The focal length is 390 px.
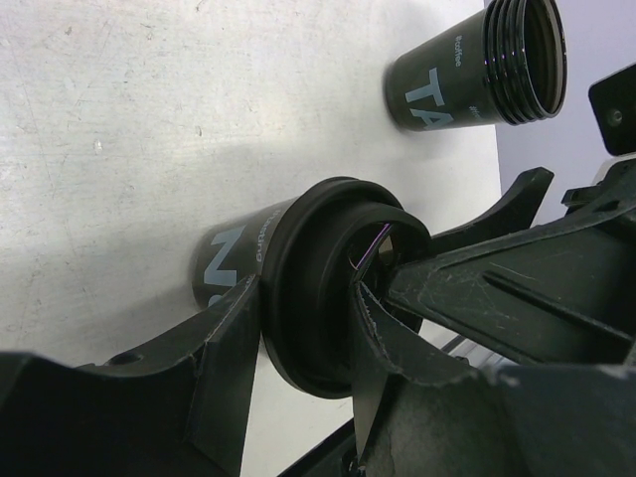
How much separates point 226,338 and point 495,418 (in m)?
0.071

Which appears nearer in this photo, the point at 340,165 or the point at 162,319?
the point at 162,319

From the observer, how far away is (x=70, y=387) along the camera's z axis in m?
0.040

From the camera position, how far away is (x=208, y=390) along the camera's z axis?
0.078m

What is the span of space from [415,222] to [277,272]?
63 millimetres

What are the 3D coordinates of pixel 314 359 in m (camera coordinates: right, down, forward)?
(0.000, 0.042, 0.140)

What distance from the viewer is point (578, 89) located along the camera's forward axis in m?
0.471

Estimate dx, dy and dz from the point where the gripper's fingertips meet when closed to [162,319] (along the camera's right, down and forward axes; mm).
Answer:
(-75, 23, 54)

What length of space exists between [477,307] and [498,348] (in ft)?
0.051

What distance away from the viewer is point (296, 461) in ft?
0.886

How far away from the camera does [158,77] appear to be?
20.1 cm

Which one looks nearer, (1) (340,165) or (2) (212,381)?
(2) (212,381)

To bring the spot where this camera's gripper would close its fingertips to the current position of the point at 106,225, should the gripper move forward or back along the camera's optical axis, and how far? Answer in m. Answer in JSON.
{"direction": "forward", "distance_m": 0.036}

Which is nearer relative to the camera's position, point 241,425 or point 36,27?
point 241,425

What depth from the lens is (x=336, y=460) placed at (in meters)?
0.290

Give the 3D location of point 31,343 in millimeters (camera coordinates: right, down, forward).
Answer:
(-122, 43, 165)

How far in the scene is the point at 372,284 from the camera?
0.513ft

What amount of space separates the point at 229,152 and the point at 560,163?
463 millimetres

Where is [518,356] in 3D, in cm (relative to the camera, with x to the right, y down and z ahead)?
(7.1, 4.0, 13.6)

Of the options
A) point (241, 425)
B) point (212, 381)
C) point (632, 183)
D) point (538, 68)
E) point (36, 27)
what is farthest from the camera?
point (538, 68)

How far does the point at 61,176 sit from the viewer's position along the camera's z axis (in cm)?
17.2

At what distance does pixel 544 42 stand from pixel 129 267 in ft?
1.028

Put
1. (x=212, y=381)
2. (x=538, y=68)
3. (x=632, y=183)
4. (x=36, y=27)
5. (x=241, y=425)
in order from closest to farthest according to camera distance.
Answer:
1. (x=212, y=381)
2. (x=241, y=425)
3. (x=632, y=183)
4. (x=36, y=27)
5. (x=538, y=68)

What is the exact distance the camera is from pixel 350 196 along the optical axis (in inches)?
6.31

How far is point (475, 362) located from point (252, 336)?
39.0cm

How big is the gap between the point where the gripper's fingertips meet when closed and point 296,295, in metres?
0.012

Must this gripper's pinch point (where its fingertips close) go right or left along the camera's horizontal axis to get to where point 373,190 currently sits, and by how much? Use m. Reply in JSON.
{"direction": "right", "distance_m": 0.029}
